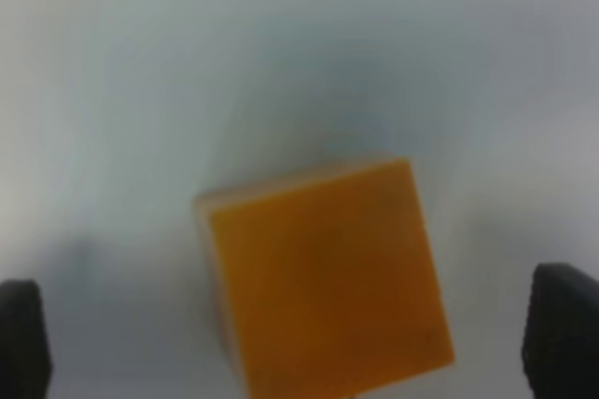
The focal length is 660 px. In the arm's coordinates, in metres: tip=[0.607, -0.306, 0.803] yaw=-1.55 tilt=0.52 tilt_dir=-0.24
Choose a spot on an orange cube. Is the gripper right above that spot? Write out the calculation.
Orange cube: pixel (326, 279)
Spot straight below the gripper: (269, 302)
Offset right in the image ≈ 0.011 m
Offset up in the image ≈ 0.004 m
Image right, in the arm's axes = (cos(yaw), sin(yaw)) = (cos(-1.55), sin(-1.55)) = (0.021, -1.000)
Image up, in the arm's axes = (-sin(yaw), cos(yaw)) = (1.000, 0.021)
Move = offset right × image right + offset up × image up = 0.011 × (0.021, -1.000) + 0.004 × (1.000, 0.021) = (0.004, -0.011) m
Goal = tip + move = (0.607, -0.306) + (0.004, -0.011) = (0.611, -0.317) m
Distance to move = √(0.004² + (-0.011)²) = 0.012 m
Lined up (within 0.02 m)? 0.012 < 0.02, so yes
